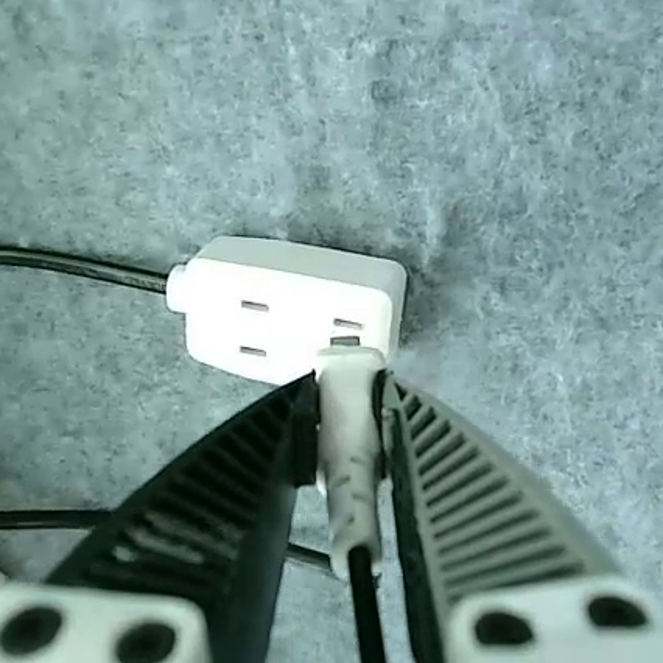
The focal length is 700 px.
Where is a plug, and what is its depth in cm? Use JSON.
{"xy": [263, 304], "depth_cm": 16.1}
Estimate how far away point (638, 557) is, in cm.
19.6
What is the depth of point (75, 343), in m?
0.207
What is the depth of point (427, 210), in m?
0.169
